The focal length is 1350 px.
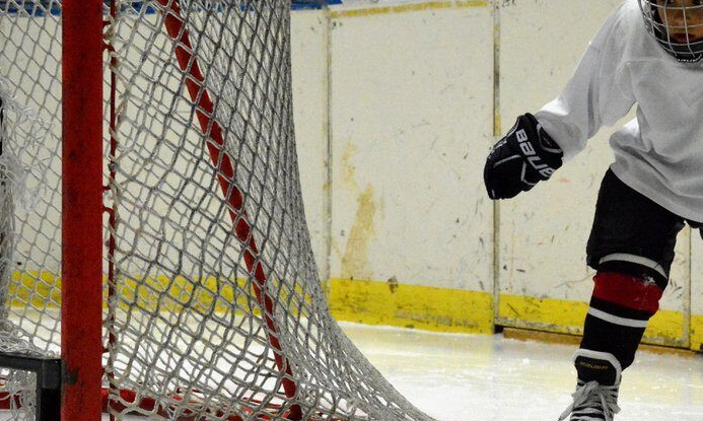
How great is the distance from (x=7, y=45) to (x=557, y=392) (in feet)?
5.75

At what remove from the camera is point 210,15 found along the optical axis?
2.15m

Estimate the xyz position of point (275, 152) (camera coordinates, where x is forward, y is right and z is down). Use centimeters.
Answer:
(232, -13, -10)

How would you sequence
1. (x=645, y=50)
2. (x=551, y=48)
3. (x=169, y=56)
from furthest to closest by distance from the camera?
(x=551, y=48), (x=645, y=50), (x=169, y=56)

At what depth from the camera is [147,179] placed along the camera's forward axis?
210cm

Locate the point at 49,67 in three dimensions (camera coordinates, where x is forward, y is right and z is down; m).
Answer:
(2.97, -0.65, -0.31)

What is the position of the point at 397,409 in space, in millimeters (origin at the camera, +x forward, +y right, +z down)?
(2413, 82, 356)

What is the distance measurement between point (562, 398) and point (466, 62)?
5.91 feet

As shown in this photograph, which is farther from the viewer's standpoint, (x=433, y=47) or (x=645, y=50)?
(x=433, y=47)

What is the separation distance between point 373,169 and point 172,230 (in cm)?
329

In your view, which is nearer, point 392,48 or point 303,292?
point 303,292

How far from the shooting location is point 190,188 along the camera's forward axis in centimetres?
212

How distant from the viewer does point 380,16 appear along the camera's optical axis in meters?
5.32

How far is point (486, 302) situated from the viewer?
5.01 metres

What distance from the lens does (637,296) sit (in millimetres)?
2642

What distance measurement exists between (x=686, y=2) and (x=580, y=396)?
2.62ft

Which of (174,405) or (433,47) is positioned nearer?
(174,405)

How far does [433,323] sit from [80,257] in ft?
10.9

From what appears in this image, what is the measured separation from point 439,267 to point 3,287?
3.03m

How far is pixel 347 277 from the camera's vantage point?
5450mm

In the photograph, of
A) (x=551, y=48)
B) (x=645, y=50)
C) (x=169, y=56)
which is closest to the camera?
(x=169, y=56)

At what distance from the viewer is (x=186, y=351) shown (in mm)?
2103

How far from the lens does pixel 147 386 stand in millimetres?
2127
